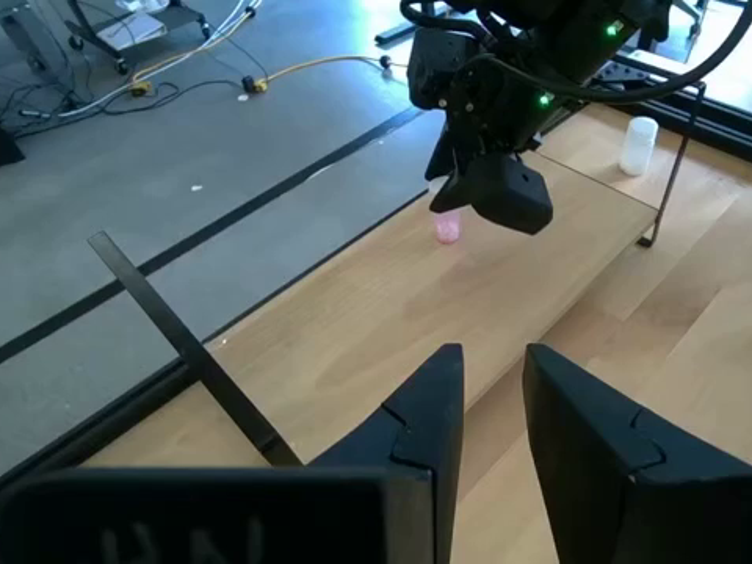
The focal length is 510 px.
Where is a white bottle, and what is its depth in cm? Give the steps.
Position in the image: (644, 127)
Edge pixels: (631, 174), (645, 117)
Apparent span = √((645 − 631)² + (174 − 117)²) = 59 px
Physical span ≈ 6.6 cm
Distance from the camera = focal length × physical span ÷ apparent span = 510 × 6.6 ÷ 59 = 57.1 cm
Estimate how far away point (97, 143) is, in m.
2.403
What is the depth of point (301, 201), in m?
2.025
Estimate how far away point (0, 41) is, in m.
2.953
